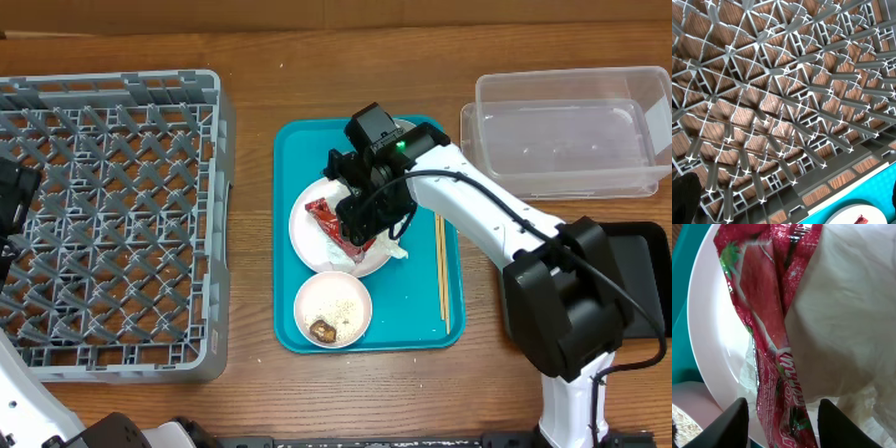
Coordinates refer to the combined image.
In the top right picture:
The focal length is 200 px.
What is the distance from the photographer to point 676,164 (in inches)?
13.03

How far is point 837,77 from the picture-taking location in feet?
1.204

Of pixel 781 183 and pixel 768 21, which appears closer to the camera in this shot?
pixel 768 21

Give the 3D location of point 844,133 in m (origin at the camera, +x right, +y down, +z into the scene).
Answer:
(0.121, 0.043, 0.399)

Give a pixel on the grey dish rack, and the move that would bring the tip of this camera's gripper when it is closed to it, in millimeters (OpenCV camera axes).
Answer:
(785,94), offset (-3, -66, 266)

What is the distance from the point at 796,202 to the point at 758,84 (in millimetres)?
208

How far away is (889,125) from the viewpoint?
0.424m

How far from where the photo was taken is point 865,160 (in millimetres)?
362

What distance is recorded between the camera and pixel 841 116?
0.378m

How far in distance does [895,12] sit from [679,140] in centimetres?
44.2

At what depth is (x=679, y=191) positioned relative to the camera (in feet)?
0.268

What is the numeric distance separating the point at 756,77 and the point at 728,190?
7.89 inches

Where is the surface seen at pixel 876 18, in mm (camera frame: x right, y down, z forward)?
(179, -180, 378)

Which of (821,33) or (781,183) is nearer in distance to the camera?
(821,33)

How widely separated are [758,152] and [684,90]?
160 millimetres

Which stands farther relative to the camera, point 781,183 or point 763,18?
point 781,183

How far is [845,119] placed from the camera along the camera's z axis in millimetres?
405

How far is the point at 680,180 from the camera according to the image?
85mm
